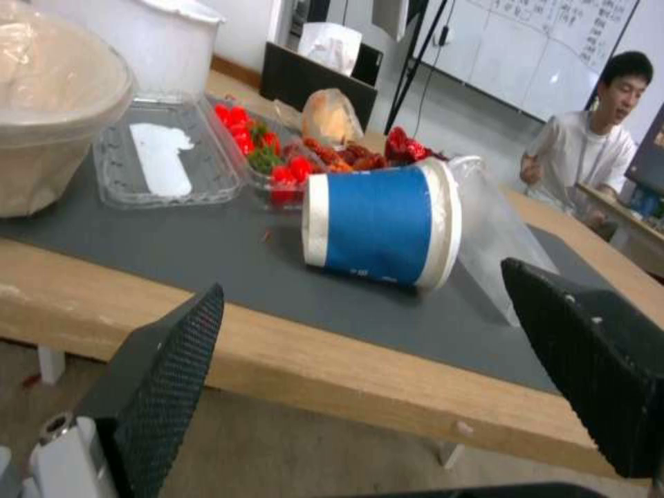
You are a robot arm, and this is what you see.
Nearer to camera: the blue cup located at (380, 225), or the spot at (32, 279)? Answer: The spot at (32, 279)
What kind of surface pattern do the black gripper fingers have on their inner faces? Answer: The inner face of the left finger has a fine, grid-like textured pattern.
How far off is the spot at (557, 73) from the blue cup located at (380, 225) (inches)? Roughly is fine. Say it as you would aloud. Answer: One hundred eighteen inches
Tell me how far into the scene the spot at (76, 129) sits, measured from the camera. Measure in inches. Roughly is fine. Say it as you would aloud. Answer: Six inches
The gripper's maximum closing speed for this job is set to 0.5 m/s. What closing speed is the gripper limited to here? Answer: 0.5 m/s
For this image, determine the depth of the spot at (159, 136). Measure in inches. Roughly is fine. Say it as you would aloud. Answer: Thirteen inches
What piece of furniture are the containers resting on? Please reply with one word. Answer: Table
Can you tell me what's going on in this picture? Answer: A robot gripper is facing a table with a blue and white paper cup on its side, plastic containers and red food items, while a man in a white shirt sits in the background.
